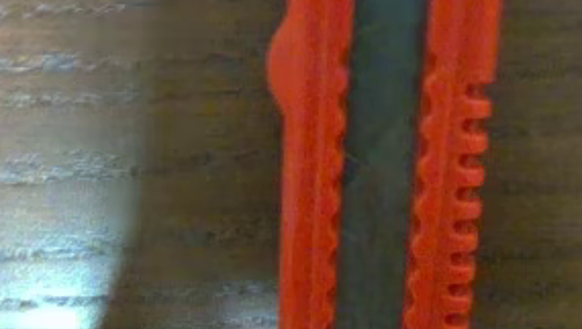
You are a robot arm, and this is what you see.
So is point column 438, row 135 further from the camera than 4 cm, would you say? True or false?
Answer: True
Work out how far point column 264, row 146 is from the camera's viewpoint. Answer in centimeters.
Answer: 8.9
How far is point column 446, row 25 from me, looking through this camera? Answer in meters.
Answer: 0.076
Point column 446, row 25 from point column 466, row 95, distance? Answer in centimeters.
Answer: 0.8
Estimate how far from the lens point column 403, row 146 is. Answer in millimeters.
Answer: 81
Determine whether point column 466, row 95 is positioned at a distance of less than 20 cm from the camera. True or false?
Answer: True
